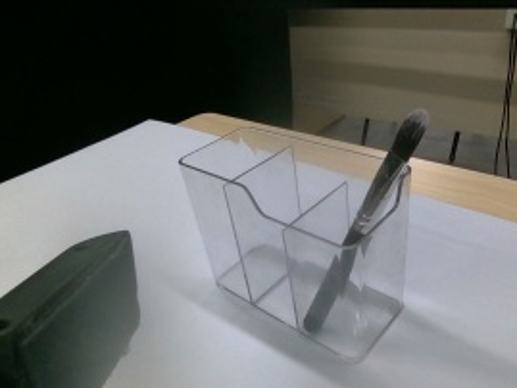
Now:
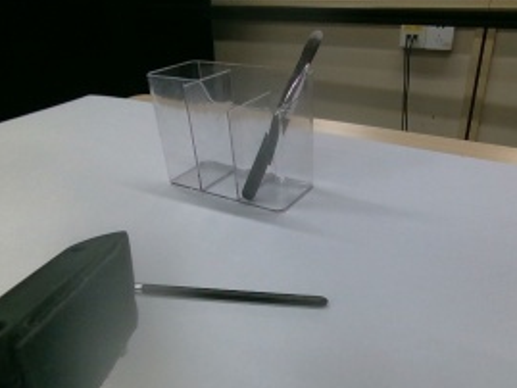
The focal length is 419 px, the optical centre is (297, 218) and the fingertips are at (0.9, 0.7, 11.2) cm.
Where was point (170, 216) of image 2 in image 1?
[208, 350]
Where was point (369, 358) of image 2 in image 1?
out of view
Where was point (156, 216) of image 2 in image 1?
[192, 347]
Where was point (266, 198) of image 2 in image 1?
[336, 329]
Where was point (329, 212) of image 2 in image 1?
[423, 364]
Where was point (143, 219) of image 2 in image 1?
[174, 353]
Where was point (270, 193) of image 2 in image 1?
[342, 317]
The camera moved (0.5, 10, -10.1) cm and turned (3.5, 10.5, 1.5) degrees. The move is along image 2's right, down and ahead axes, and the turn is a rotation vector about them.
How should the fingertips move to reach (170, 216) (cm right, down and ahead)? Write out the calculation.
In image 1: (208, 350)
Lens distortion: small
Corrected for the turn = (208, 350) rotated by (-3.5, -10.5, -1.5) degrees = (125, 391)
Parallax in y = 391 − 216 = 175 px
Pixels from centre = 391 − 218 = 173 px
Depth = (focal length × move down − pixels from centre × move ahead) ÷ parallax = (419 × 10 − 173 × (-10.1)) ÷ 175 = (4190 − (-1747.3)) ÷ 175 = 5937.3 ÷ 175 = 33.9 cm
Right of the camera = (x − centre x) × depth ÷ focal length = (170 − 297) × 33.9 ÷ 419 = -10.3 cm
Down from the camera = (y − centre y) × depth ÷ focal length = (216 − 218) × 33.9 ÷ 419 = -0.2 cm
From the fingertips = (right, down, depth) − fingertips = (-10.3, -0.2, 33.9) − (0.9, 0.7, 11.2) = (-11.2, -0.9, 22.7) cm
Would closing now pinch that exact spot? no
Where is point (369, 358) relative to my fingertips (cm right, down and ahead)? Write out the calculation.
In image 1: out of view, so can't triangulate
Depth by eye ≈ 21.1 cm
Right of the camera = (x − centre x) × depth ÷ focal length = (369 − 297) × 21.1 ÷ 419 = 3.6 cm
Down from the camera = (y − centre y) × depth ÷ focal length = (358 − 218) × 21.1 ÷ 419 = 7.1 cm
From the fingertips = (right, down, depth) − fingertips = (3.6, 7.1, 21.1) − (0.9, 0.7, 11.2) = (2.7, 6.4, 9.9) cm
Would closing now pinch that exact spot? no
